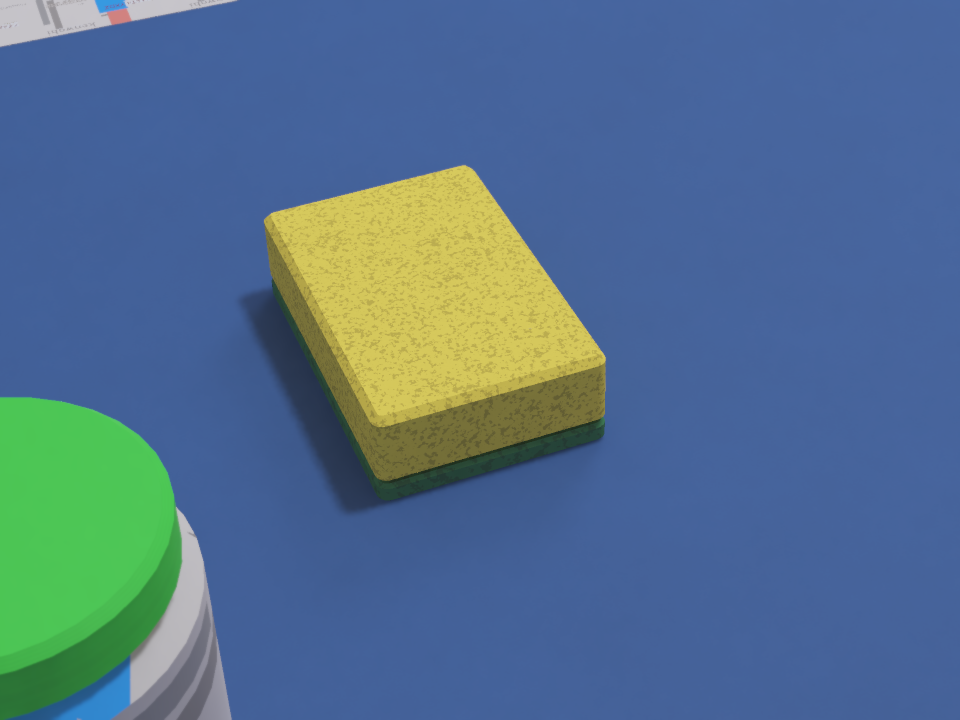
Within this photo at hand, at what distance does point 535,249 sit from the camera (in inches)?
22.46

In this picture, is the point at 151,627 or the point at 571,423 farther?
the point at 571,423

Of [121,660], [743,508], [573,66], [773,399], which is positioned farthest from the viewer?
[573,66]

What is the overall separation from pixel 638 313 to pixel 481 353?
0.073m

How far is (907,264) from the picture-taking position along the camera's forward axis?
559mm

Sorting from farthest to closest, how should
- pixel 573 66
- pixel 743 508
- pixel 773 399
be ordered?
1. pixel 573 66
2. pixel 773 399
3. pixel 743 508

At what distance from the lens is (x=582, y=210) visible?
585 millimetres

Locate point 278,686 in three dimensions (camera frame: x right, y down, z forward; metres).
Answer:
(-0.047, 0.076, 0.444)

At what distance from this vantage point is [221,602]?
46.5 cm

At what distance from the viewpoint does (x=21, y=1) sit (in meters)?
0.695

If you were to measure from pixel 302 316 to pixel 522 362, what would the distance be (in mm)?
70

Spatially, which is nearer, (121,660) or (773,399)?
(121,660)

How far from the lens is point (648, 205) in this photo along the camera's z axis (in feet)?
1.922

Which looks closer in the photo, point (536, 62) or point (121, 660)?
point (121, 660)

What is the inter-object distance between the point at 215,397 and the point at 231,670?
0.099 metres

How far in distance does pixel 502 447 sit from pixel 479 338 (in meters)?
0.029

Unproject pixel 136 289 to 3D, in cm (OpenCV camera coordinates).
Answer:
(-10.1, -2.1, 56.1)

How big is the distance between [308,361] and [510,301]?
0.208ft

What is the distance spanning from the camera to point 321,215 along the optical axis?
1.767 feet

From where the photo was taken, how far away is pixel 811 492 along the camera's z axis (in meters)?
0.487

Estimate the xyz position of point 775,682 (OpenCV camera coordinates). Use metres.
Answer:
(0.068, 0.074, 0.440)

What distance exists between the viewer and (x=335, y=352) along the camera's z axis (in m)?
0.494

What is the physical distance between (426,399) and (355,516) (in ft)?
0.119
